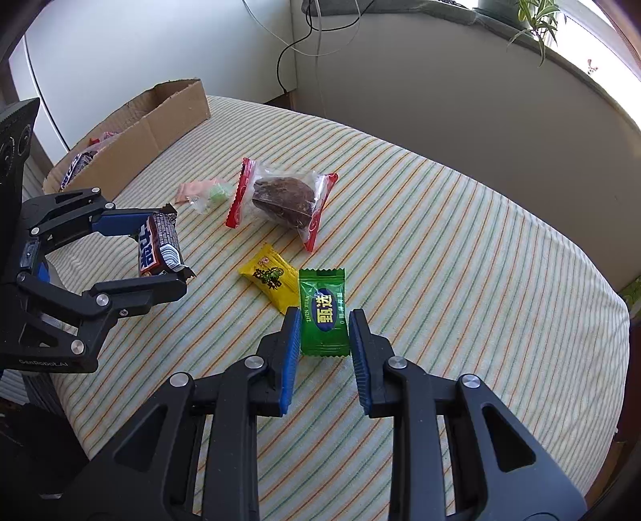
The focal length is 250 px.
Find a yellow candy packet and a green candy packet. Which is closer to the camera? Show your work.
Yellow candy packet: pixel (268, 270), depth: about 15.1 cm
Green candy packet: pixel (323, 333), depth: about 12.0 cm
Depths: 12.0 < 15.1
Answer: green candy packet
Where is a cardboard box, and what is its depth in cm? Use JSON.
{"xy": [161, 114], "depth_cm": 21.8}
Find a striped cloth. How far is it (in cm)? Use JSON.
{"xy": [468, 284], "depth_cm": 15.0}
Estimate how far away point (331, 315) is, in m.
0.123
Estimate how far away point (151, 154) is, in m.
0.238
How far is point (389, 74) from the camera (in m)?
0.425
